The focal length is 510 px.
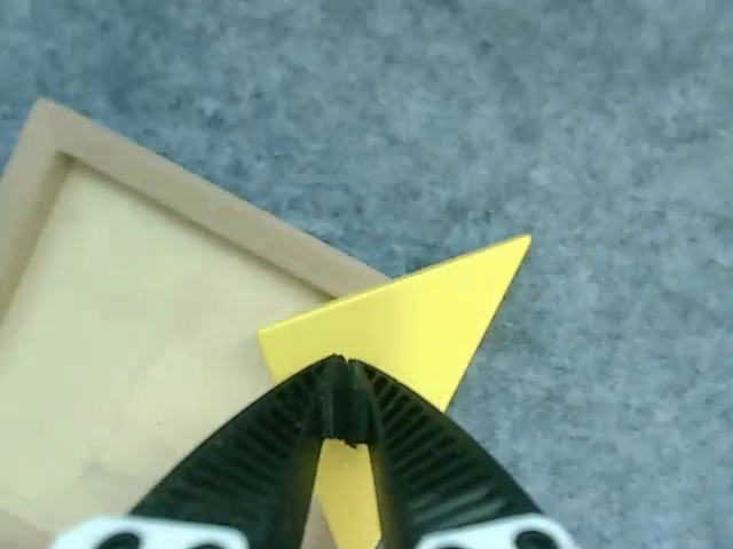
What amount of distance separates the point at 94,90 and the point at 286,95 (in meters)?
0.049

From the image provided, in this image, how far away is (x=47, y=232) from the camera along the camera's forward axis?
0.135 metres

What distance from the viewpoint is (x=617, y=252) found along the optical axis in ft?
0.425

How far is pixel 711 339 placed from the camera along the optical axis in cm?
13.1

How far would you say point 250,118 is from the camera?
130 millimetres

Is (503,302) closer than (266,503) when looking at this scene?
No

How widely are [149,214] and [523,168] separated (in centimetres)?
9.6

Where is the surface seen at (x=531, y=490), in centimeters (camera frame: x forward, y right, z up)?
(13.9, 4.1, -5.8)

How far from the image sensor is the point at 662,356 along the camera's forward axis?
13.2 centimetres

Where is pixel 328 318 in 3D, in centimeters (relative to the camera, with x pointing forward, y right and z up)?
(12.2, -1.3, -1.0)

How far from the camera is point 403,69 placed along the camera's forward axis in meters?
0.126

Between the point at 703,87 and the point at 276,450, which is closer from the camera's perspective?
the point at 276,450

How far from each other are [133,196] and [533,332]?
4.27 inches

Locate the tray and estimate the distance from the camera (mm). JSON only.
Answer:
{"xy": [173, 180], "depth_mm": 130}

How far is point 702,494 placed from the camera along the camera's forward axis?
0.137 m

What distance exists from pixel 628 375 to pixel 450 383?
4.7 centimetres

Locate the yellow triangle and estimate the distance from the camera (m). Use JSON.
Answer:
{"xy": [426, 311], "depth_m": 0.122}

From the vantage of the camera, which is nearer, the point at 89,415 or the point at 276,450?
the point at 276,450

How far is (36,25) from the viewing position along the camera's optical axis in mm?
130

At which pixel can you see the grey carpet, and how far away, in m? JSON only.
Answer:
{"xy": [596, 125], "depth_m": 0.126}
